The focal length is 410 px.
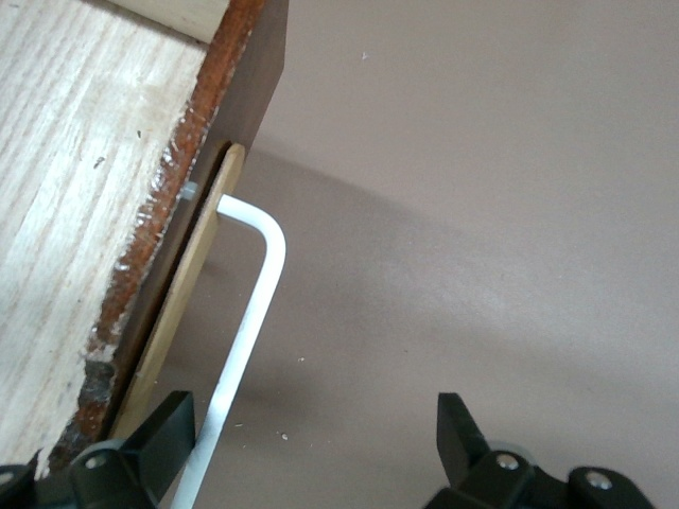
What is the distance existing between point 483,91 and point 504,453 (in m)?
0.299

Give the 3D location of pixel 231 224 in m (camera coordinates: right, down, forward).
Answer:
(-0.081, -0.025, 0.298)

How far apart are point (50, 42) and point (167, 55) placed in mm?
48

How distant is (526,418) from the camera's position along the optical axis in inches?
11.98

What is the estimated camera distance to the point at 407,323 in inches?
11.93

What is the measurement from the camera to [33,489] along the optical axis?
9.8cm

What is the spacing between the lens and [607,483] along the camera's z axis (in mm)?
94

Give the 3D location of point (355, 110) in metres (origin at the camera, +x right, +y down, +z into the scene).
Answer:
(0.010, -0.115, 0.318)

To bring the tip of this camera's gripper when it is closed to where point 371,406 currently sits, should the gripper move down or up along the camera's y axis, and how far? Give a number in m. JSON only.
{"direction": "down", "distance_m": 0.043}

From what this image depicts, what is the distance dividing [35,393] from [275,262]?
0.363 feet

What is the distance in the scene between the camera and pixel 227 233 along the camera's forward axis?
29.7 cm

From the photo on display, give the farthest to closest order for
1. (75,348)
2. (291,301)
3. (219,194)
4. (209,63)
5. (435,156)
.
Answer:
(435,156)
(291,301)
(75,348)
(219,194)
(209,63)

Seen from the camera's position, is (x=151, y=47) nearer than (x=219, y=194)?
No

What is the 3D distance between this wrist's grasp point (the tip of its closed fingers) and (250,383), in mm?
136

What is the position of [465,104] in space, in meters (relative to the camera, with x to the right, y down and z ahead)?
(0.098, -0.124, 0.328)

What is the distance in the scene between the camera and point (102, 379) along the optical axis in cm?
11.3

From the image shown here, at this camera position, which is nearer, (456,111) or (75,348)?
(75,348)

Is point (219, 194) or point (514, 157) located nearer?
point (219, 194)

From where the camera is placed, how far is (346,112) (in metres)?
0.316

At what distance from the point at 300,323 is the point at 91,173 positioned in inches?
6.53

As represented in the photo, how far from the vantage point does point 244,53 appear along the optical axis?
12.3 cm

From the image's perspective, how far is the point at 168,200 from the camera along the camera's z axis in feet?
0.369

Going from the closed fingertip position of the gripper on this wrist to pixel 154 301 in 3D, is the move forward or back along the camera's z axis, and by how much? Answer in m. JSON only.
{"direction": "back", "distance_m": 0.039}

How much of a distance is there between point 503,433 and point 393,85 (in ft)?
0.911

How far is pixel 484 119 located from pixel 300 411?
265 millimetres

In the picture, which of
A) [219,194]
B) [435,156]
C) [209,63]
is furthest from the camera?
[435,156]

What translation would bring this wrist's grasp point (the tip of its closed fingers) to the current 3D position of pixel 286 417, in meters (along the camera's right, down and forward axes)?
(-0.029, 0.048, 0.122)
